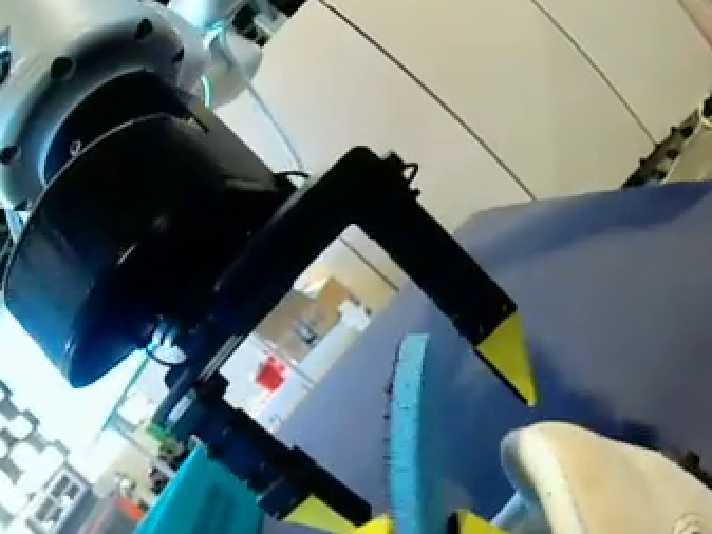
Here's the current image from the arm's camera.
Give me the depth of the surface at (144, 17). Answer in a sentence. The depth at the surface at (144, 17) is 0.134 meters.
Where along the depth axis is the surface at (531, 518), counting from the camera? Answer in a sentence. Relative to the camera, the surface at (531, 518) sits at a depth of 0.105 meters.
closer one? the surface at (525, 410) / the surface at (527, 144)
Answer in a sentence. Of the two, the surface at (525, 410) and the surface at (527, 144), the one nearest the camera is the surface at (525, 410).
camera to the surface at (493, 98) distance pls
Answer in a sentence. From the lens, the surface at (493, 98) is about 2.038 meters away.
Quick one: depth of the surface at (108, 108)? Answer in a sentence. From where the picture was taken, the surface at (108, 108) is about 0.124 meters away.
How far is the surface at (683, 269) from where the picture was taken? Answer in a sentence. Looking through the camera, the surface at (683, 269) is about 0.252 meters away.
